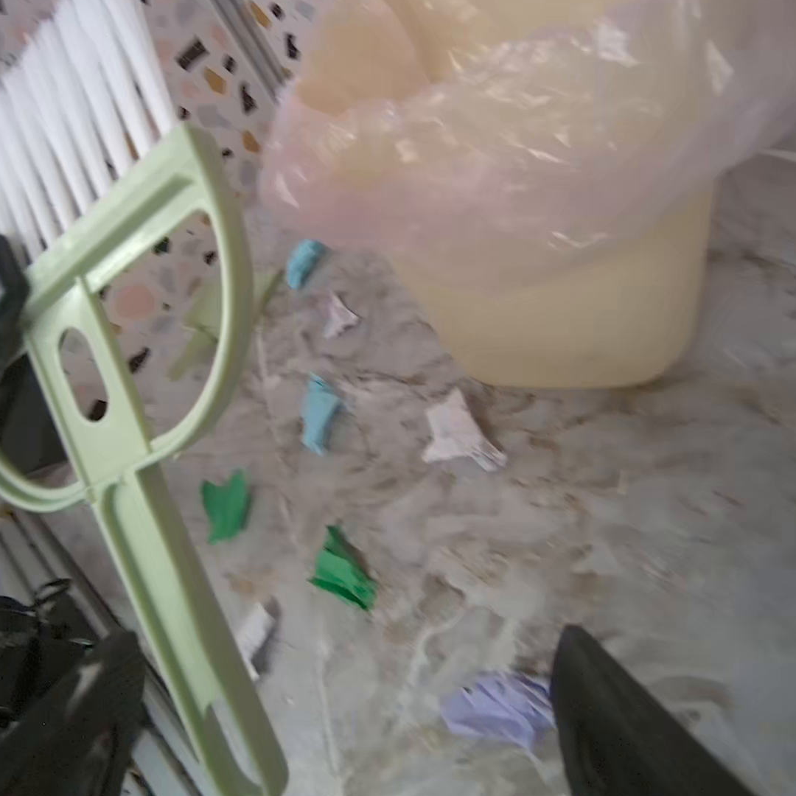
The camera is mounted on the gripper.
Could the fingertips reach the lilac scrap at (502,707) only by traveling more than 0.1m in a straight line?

yep

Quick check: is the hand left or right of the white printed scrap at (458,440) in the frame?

left

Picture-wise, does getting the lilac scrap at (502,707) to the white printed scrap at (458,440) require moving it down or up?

up

